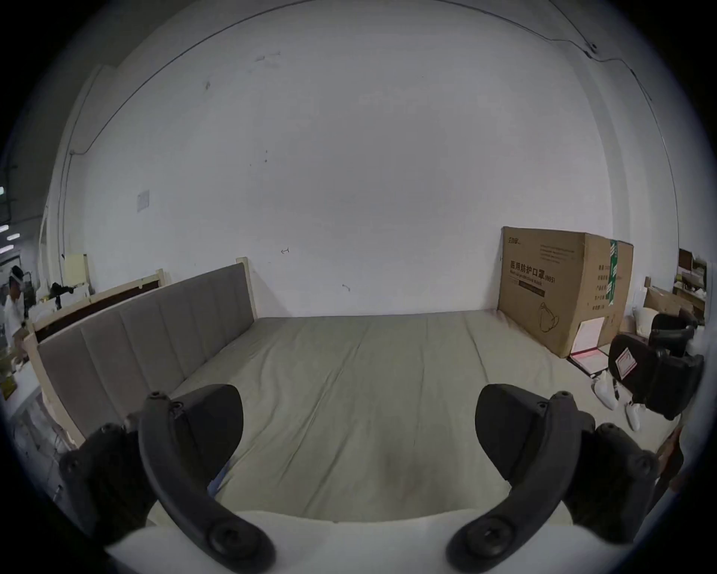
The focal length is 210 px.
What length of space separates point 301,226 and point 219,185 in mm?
634

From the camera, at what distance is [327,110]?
900mm

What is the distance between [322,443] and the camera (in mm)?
403

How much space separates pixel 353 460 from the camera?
357 mm

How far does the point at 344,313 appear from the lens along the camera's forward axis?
1.197 metres

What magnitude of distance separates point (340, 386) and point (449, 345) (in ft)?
1.541

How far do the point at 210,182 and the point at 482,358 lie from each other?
1726 mm

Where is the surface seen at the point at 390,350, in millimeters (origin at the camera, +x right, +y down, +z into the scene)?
(124, 245, 805)

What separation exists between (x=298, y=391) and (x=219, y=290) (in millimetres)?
638

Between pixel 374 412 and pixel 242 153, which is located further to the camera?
pixel 242 153

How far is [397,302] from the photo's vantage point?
1.161 m

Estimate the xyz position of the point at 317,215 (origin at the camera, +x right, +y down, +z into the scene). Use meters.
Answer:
(-0.218, -0.383, 1.068)

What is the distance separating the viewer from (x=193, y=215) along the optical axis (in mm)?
1091

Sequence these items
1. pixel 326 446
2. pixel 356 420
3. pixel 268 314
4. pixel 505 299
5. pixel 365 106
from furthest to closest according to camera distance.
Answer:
1. pixel 268 314
2. pixel 505 299
3. pixel 365 106
4. pixel 356 420
5. pixel 326 446

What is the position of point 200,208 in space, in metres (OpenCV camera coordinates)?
(-1.038, -0.519, 1.078)

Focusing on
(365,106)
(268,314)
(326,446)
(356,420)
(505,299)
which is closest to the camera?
(326,446)

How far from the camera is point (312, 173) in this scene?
1.011 m

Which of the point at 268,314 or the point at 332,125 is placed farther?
the point at 268,314

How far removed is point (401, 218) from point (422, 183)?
0.733 ft

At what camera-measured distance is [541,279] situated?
72.9 centimetres

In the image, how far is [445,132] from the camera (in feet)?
2.936

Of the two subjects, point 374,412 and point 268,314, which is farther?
point 268,314

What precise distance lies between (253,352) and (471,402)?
0.832 metres
